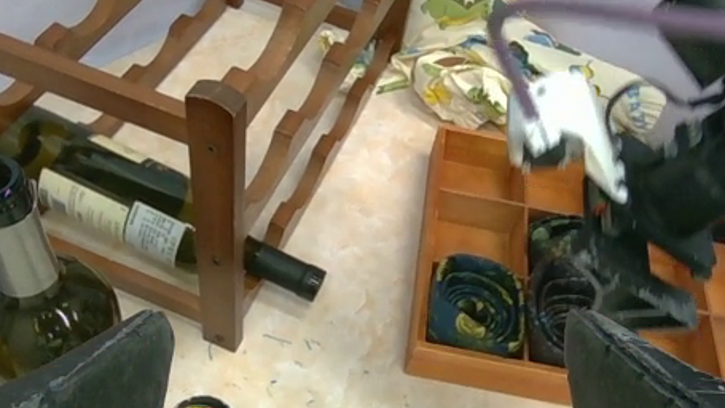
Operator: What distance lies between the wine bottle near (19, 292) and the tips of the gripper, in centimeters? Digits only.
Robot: 23.7
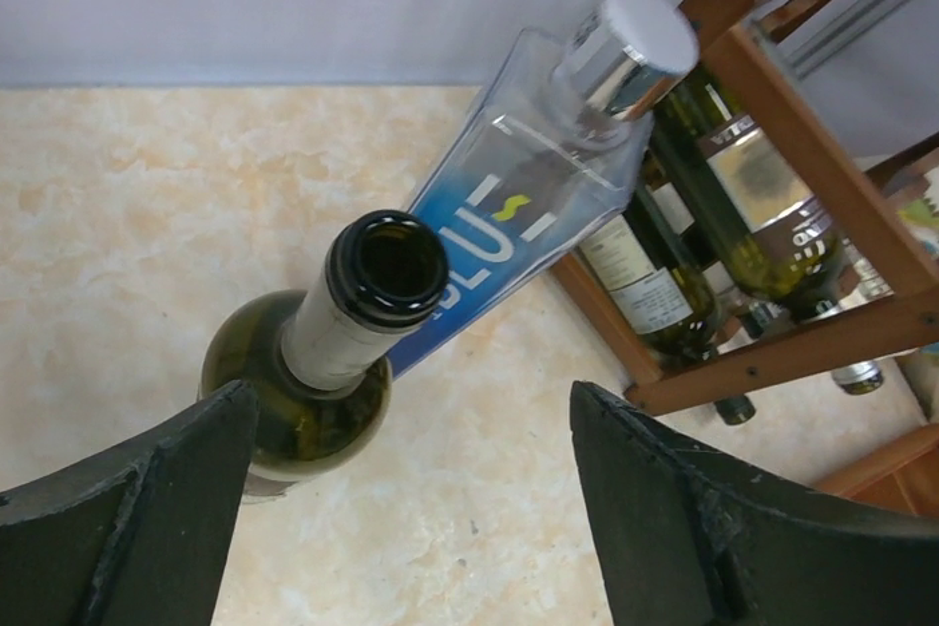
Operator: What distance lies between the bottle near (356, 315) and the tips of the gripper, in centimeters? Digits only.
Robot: 2.9
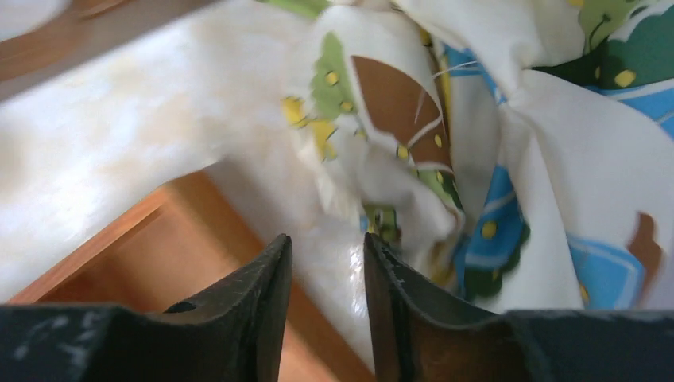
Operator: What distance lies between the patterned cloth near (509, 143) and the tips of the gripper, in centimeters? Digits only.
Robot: 8.2
